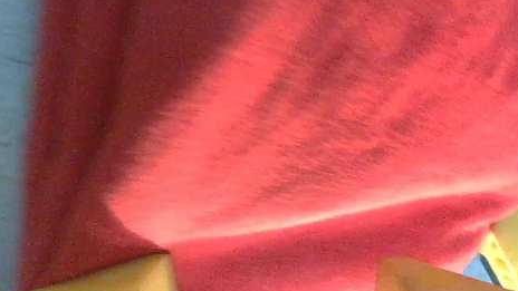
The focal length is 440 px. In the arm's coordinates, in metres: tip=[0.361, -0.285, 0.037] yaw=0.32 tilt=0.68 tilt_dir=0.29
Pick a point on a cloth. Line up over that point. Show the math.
Cloth: at (333, 76)
Spot straight below the gripper: (234, 240)
Error right in the picture ≈ 0.022 m
Error up in the picture ≈ 0.039 m
Picture right, in the arm's axes = (cos(yaw), sin(yaw)) = (cos(0.32), sin(0.32)) = (0.949, 0.315)
Picture up, in the arm's axes = (-sin(yaw), cos(yaw)) = (-0.315, 0.949)
Move = error right × picture right + error up × picture up = 0.022 × (0.949, 0.315) + 0.039 × (-0.315, 0.949) = (0.009, 0.044) m
Target = tip + move = (0.361, -0.285) + (0.009, 0.044) = (0.370, -0.241) m
Length of the move = √(0.009² + 0.044²) = 0.045 m
Lined up before the move (within 0.02 m)? 0.045 ≥ 0.02, so no
